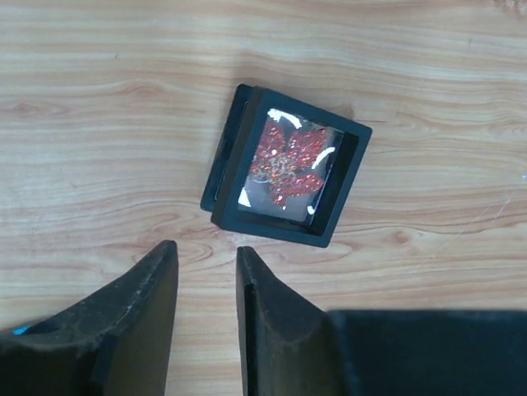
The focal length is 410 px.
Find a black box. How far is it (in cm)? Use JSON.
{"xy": [292, 148], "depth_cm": 21.6}
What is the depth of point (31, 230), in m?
0.228
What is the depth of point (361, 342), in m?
0.033
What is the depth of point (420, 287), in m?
0.257
